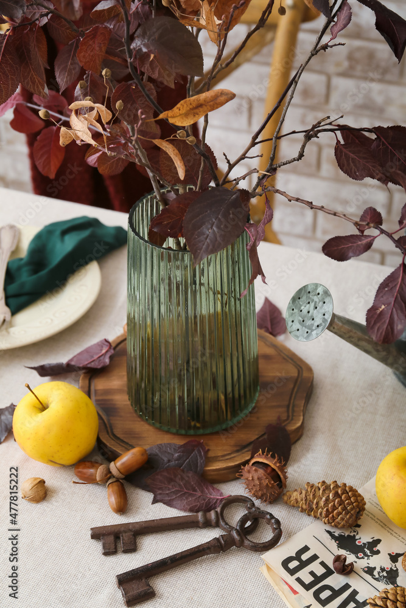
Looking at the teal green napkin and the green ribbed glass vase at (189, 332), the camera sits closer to the green ribbed glass vase.
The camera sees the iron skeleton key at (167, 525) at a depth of 76.4 cm.
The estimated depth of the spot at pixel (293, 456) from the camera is 83.4 cm.
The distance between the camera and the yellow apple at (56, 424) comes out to 78.6 cm.
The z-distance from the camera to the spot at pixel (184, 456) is 80.6 cm.
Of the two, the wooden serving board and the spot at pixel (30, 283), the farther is the spot at pixel (30, 283).
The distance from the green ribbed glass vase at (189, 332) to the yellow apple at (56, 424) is 14.1 cm.
